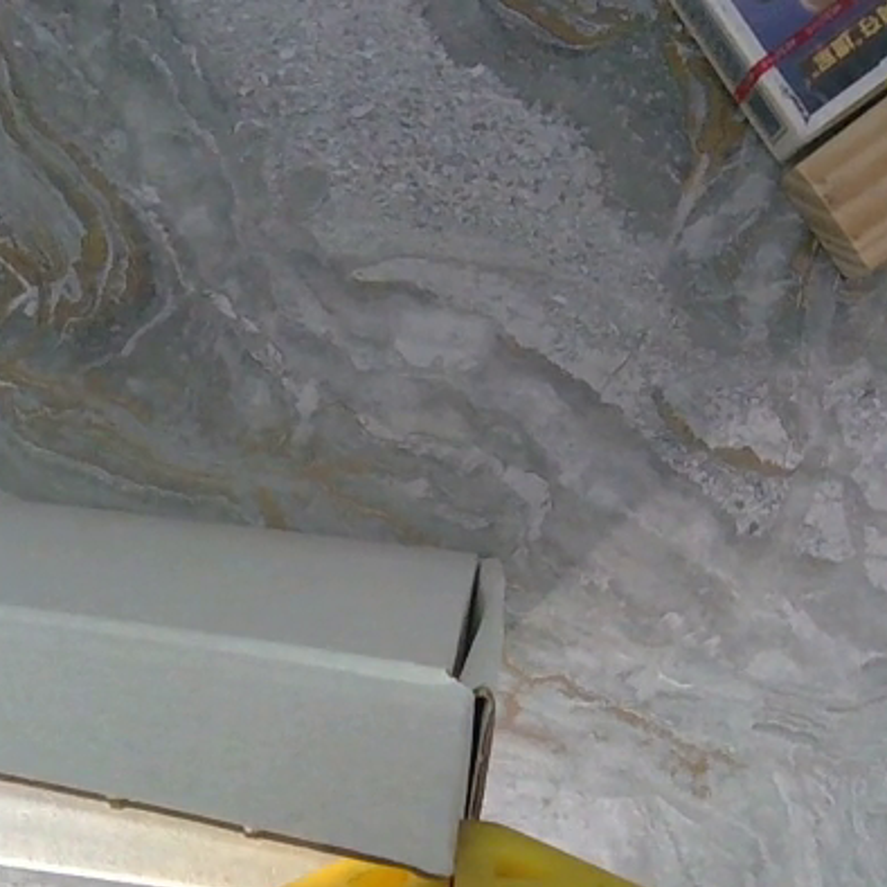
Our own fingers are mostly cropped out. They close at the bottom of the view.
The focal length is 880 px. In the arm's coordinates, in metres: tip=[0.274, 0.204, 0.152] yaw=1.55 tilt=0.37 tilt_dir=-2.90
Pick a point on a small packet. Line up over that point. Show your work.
Small packet: at (822, 50)
Spot straight below the gripper: (498, 631)
Gap right in the picture ≈ 0.073 m
Gap up in the picture ≈ 0.131 m
Picture right, in the arm's axes = (cos(yaw), sin(yaw)) = (cos(1.55), sin(1.55)) = (0.021, 1.000)
Picture up, in the arm's axes = (-sin(yaw), cos(yaw)) = (-1.000, 0.021)
Move = gap right × picture right + gap up × picture up = 0.073 × (0.021, 1.000) + 0.131 × (-1.000, 0.021) = (-0.129, 0.076) m
Goal = tip + move = (0.274, 0.204) + (-0.129, 0.076) = (0.145, 0.280) m
Length of the move = √((-0.129)² + 0.076²) = 0.150 m
Lined up to begin with (within 0.02 m)? 0.150 ≥ 0.02, so no
